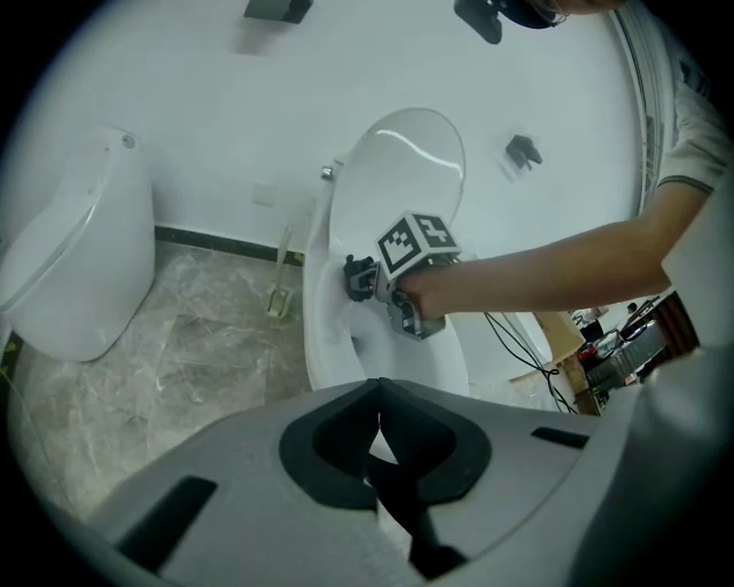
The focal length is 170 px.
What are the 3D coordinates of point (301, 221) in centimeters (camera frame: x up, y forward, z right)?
(32.1, 71.8, -32.4)

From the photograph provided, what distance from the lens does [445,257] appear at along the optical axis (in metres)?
0.195

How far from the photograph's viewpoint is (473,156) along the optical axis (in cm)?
59.4

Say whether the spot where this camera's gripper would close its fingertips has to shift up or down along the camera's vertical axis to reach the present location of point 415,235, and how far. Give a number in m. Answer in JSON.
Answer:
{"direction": "up", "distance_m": 0.117}

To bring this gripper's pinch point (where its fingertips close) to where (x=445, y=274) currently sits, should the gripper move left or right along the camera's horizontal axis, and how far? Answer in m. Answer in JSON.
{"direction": "right", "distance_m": 0.078}

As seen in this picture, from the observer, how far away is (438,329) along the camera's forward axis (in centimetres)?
24.1

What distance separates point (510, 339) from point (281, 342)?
0.975 meters

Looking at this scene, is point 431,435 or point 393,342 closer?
point 431,435

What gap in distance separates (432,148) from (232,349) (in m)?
0.865

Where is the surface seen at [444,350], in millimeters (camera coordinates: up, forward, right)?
(-139, 392, 172)

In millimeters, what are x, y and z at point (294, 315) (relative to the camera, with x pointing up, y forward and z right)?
(-98, 701, -337)

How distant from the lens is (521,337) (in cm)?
61.2

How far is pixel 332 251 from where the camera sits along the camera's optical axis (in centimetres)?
39.9

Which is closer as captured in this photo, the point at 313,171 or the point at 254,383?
the point at 254,383

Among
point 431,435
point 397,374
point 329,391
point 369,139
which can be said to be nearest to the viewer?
point 431,435

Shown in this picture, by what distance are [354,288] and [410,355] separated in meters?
0.257

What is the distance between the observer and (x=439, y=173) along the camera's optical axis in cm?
38.6

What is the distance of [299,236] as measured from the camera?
2.539ft

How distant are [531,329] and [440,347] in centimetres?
62.9

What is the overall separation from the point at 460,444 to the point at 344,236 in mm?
453

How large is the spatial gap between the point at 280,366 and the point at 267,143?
81.1 cm

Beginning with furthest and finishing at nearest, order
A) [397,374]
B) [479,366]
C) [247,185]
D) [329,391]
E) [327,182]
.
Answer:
[479,366] → [247,185] → [397,374] → [327,182] → [329,391]

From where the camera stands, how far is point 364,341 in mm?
594

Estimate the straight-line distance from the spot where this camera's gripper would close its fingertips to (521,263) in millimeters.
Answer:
179

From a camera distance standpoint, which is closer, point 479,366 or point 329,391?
point 329,391

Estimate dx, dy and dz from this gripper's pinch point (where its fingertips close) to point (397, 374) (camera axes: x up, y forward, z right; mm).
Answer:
(-181, 359, 62)

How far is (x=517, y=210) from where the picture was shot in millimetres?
827
